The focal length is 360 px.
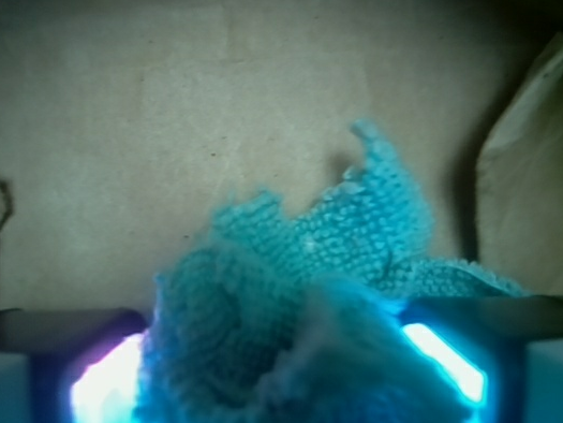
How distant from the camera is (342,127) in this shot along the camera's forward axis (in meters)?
0.077

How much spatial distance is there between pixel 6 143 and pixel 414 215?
83mm

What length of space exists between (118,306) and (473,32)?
100mm

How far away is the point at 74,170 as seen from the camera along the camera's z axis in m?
0.064

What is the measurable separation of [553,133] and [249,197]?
77mm

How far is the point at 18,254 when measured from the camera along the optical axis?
0.060 m

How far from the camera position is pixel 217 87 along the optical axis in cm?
7.1

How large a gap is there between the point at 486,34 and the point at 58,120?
0.323 feet

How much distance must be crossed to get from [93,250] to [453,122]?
82 mm

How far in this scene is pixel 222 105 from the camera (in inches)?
2.82

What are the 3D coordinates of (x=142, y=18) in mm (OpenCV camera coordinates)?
(-28, -39, 67)

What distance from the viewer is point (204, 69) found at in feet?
0.233

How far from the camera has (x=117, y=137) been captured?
66 millimetres

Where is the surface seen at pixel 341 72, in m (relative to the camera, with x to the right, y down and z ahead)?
(0.013, -0.030, 0.078)

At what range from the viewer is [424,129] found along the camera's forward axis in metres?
0.081

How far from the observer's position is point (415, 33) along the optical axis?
0.081 m

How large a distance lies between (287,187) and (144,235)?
30 mm

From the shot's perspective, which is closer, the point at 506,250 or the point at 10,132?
the point at 10,132

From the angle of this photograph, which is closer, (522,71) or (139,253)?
(139,253)

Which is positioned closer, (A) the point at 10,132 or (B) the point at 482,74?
(A) the point at 10,132

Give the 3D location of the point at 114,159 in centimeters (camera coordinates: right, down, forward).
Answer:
(-3.2, -1.0, 6.6)
